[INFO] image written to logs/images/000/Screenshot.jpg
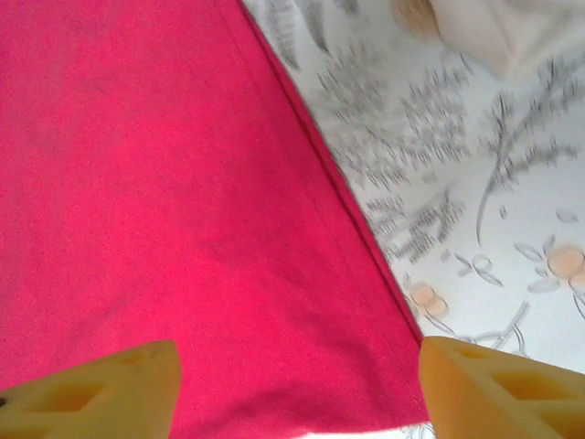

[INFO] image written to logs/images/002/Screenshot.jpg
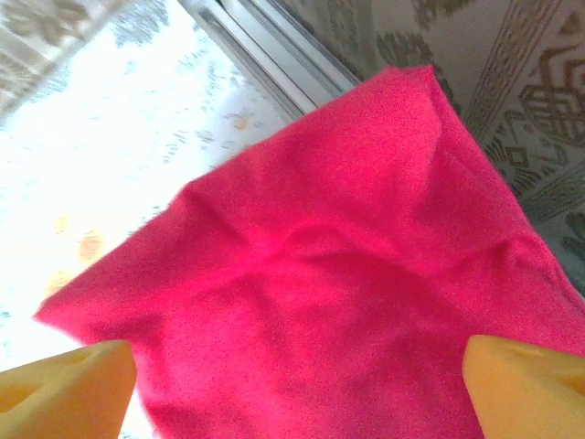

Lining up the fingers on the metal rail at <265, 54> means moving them 2.2 cm to the left and 7.1 cm up.
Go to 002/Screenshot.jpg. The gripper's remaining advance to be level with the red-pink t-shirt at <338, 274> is 4.3 cm.
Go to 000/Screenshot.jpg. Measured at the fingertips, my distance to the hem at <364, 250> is 9.2 cm.
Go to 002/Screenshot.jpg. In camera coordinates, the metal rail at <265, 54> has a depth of 26.6 cm.
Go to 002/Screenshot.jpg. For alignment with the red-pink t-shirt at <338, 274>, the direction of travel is right.
